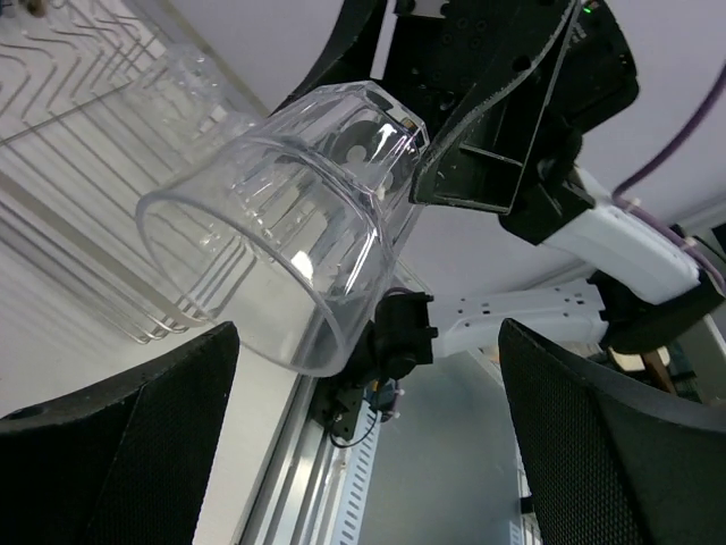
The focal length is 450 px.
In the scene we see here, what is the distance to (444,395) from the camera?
77.6 centimetres

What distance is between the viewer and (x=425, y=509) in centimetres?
60.7

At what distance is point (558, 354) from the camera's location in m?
0.109

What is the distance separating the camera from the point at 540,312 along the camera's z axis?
48.9 cm

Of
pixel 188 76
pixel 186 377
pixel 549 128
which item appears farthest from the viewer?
pixel 188 76

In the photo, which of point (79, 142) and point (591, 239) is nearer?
point (591, 239)

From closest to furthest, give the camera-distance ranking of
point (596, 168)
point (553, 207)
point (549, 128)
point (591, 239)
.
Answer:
1. point (549, 128)
2. point (553, 207)
3. point (591, 239)
4. point (596, 168)

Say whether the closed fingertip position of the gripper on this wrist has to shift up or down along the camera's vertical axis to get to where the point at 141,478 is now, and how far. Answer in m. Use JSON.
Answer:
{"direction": "down", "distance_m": 0.022}

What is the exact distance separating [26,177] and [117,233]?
85mm

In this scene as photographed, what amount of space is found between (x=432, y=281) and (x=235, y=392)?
1.695 ft

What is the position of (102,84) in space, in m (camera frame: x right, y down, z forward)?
(-0.305, -0.217, 0.503)

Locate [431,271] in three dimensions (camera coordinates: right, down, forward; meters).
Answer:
(0.123, -0.005, 0.878)

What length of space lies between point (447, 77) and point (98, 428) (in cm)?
21.2

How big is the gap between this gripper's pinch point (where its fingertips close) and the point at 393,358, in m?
0.371

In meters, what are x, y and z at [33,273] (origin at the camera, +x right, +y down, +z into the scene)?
(-0.279, -0.001, 0.365)

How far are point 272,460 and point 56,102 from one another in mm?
429

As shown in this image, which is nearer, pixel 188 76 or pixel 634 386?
pixel 634 386

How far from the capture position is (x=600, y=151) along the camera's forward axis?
0.669 meters

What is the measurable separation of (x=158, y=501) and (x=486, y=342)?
0.452 metres

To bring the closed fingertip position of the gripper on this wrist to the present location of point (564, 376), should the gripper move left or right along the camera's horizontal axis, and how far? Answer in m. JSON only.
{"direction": "right", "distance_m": 0.045}

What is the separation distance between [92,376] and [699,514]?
41.3 centimetres

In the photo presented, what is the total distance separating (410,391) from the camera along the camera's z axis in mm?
702

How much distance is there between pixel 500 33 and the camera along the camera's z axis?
0.206 metres

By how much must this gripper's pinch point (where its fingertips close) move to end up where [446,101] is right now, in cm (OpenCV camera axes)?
(4.1, -10.8, 7.9)

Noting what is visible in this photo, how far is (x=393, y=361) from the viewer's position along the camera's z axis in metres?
0.511

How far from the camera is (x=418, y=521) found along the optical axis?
0.585 m

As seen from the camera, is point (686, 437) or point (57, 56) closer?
point (686, 437)
